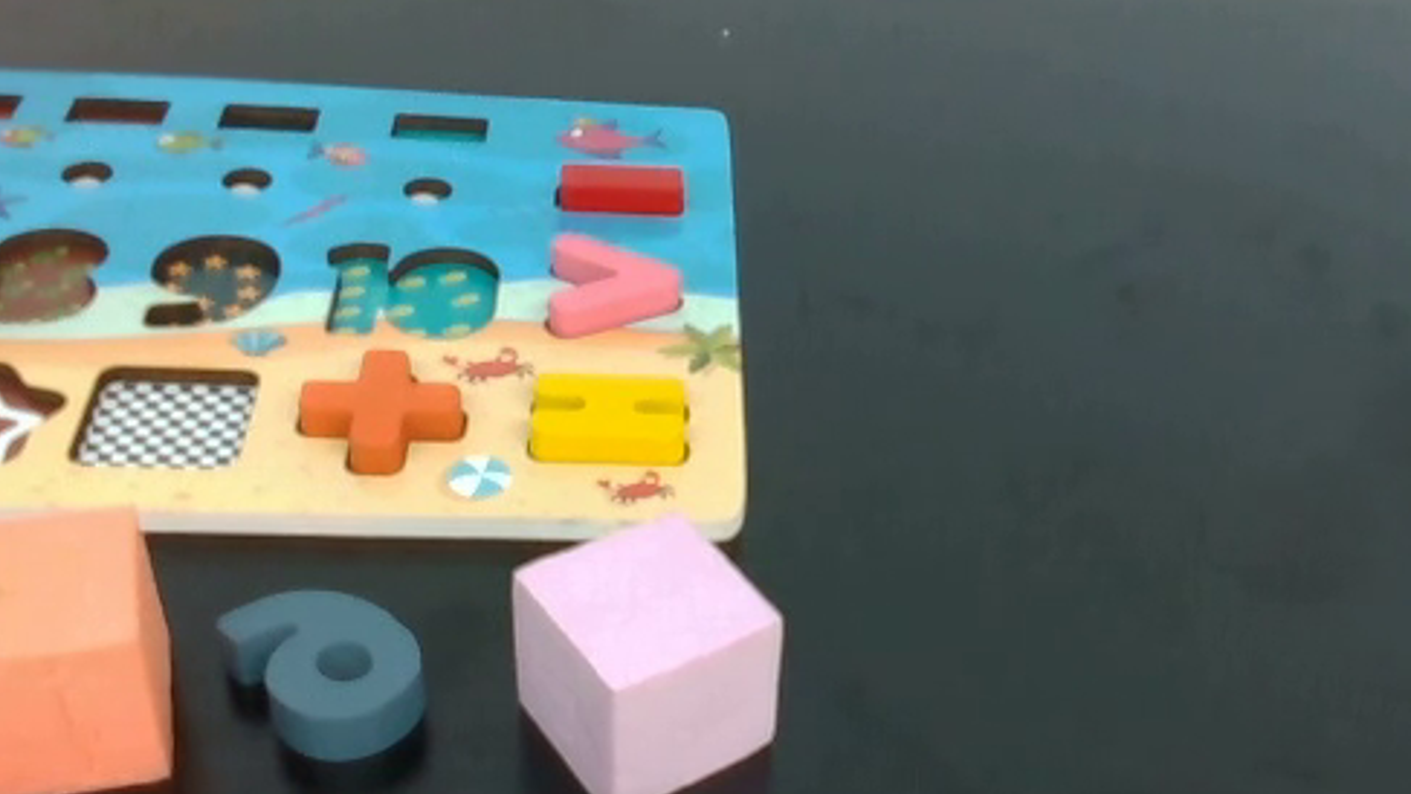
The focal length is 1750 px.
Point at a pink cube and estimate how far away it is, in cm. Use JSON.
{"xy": [644, 659], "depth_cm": 25.8}
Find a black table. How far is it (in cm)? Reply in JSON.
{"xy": [1218, 398], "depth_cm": 37.1}
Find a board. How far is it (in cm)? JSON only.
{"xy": [673, 311], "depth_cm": 36.8}
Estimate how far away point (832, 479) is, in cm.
33.8
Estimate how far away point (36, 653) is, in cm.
24.8
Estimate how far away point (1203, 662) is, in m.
0.312
